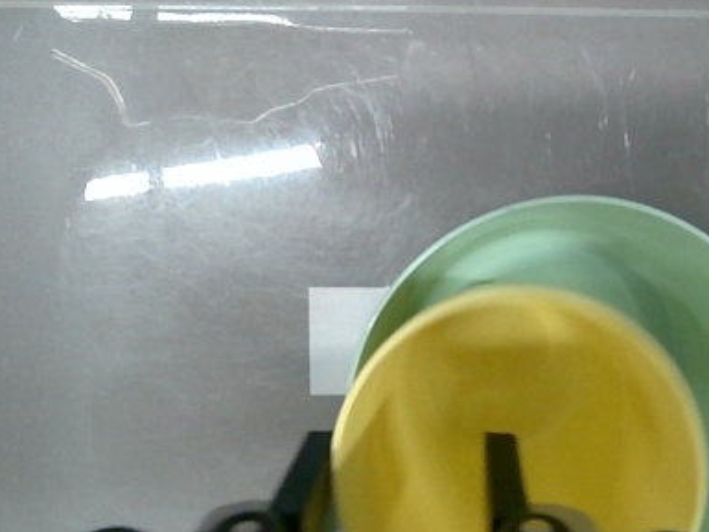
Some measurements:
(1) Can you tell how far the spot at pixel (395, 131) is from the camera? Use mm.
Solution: 221
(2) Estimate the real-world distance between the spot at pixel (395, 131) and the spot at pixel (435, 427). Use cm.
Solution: 9.0
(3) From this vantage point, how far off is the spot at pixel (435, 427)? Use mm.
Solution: 196
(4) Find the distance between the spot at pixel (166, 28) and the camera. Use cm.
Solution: 22.4
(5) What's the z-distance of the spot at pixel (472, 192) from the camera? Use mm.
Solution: 222
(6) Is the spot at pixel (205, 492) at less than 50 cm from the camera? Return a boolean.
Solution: True
